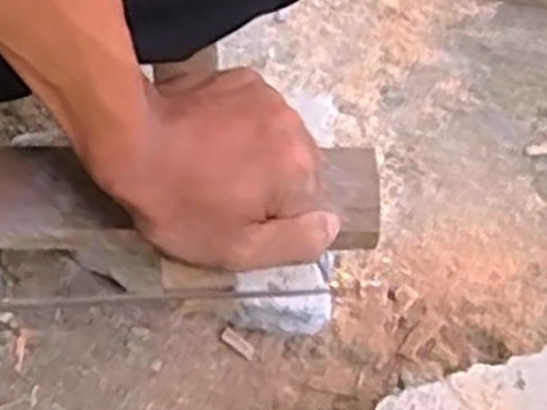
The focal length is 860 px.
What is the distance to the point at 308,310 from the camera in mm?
495

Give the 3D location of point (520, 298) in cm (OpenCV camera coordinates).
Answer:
(15.8, 5.9, 56.4)

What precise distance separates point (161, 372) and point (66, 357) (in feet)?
0.197

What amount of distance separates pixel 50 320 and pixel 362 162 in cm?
22.8

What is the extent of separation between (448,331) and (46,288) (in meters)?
0.260

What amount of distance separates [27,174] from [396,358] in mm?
255

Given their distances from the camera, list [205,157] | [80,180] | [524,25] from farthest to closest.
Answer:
[524,25], [80,180], [205,157]

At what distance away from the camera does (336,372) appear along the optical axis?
548 mm

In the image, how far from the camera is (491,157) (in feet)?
1.983

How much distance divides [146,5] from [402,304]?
0.290 meters

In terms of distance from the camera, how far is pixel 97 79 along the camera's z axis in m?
0.329

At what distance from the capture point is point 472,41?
2.096 ft

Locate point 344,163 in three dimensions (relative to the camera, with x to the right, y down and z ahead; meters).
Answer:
(0.040, -0.024, 0.483)

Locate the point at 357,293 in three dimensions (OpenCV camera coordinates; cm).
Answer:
(5.4, 5.7, 57.1)

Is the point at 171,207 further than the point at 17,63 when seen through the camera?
Yes

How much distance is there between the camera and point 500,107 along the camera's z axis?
0.619m

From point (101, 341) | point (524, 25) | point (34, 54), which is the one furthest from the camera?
point (524, 25)

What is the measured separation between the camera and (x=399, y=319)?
1.850 feet

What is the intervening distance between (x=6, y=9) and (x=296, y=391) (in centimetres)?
32.1

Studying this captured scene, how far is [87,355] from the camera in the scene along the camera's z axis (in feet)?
1.791

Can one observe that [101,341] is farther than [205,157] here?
Yes

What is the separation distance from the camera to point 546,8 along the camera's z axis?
650 millimetres
